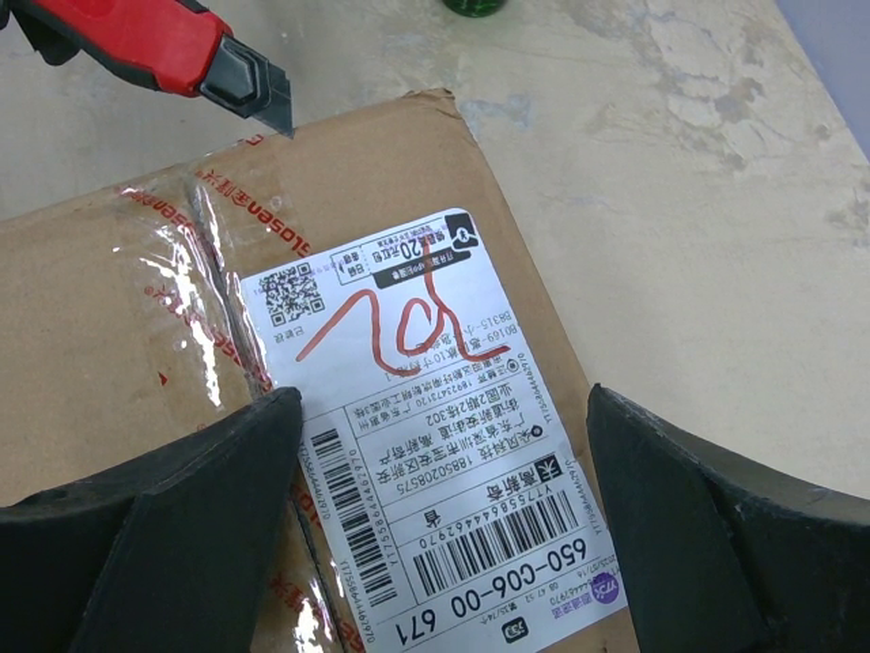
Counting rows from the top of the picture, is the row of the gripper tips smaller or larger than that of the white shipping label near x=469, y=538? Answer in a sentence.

The row number is smaller for the gripper tips.

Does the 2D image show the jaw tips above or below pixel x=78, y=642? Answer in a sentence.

In the 2D image, the jaw tips are above pixel x=78, y=642.

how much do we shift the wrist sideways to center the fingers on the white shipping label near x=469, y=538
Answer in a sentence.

To line the gripper up with the white shipping label, it needs to move 8 millimeters to the right.

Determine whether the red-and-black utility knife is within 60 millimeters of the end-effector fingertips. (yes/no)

no

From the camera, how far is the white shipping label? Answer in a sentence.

The distance between the lens and the white shipping label is 154 millimeters.

